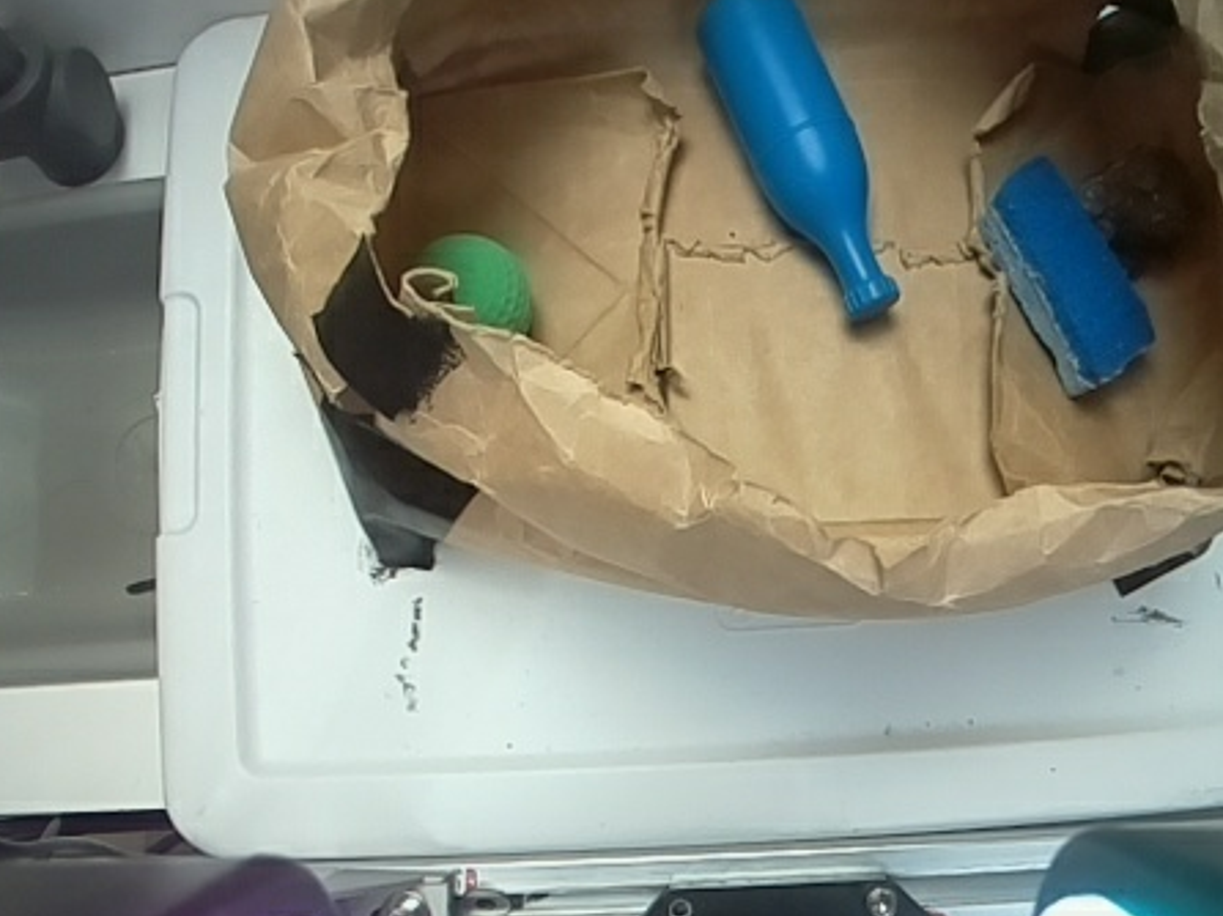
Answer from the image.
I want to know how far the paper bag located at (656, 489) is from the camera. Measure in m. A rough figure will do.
0.17

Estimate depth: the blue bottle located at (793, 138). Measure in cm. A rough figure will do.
27

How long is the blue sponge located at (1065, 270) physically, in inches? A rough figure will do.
3

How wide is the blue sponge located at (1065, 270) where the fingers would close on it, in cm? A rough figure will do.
3

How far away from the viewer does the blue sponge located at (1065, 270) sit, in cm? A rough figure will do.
27

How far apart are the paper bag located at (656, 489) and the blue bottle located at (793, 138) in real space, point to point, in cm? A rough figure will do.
16

